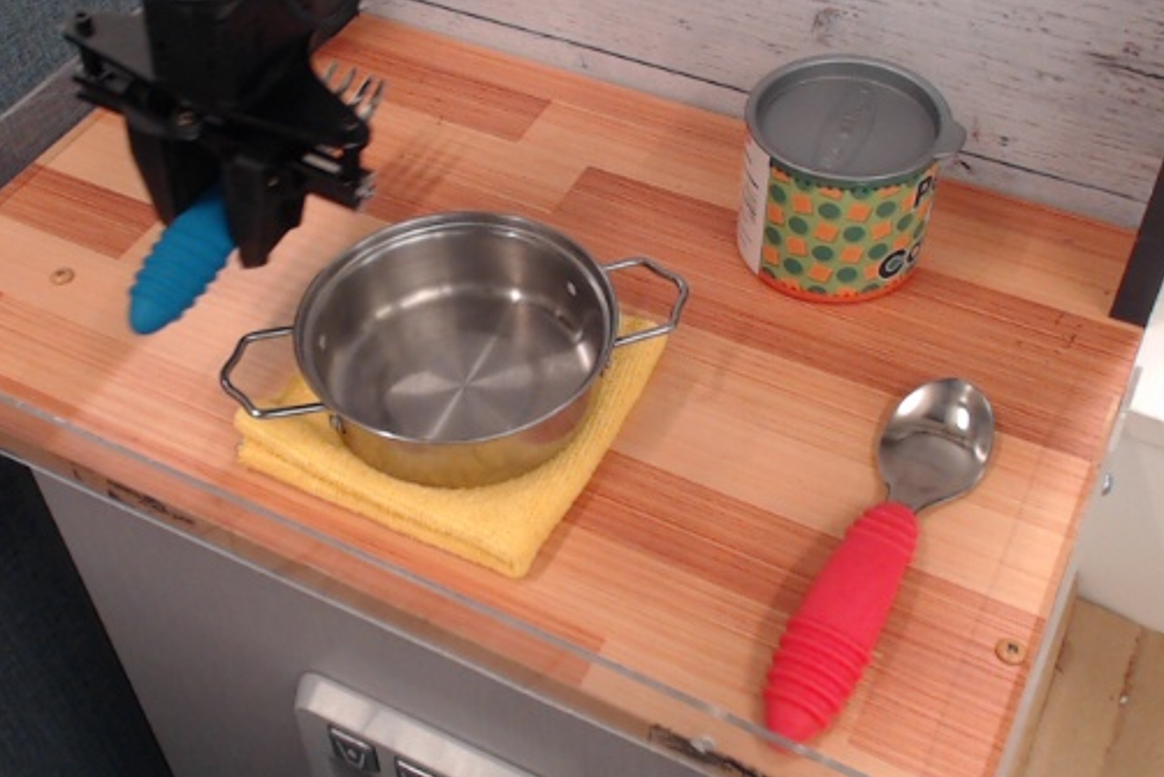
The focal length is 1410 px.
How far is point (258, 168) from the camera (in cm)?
41.8
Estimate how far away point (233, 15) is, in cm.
38.6
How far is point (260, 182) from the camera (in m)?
0.420
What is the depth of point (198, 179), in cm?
46.1
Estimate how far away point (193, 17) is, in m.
0.386
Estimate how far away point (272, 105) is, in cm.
41.3
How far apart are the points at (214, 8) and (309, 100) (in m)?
0.048
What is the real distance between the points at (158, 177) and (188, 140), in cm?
1.6
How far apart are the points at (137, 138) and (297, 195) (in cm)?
5.4
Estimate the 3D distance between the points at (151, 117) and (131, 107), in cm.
0.7
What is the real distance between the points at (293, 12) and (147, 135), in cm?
5.9
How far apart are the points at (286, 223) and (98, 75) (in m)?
0.074
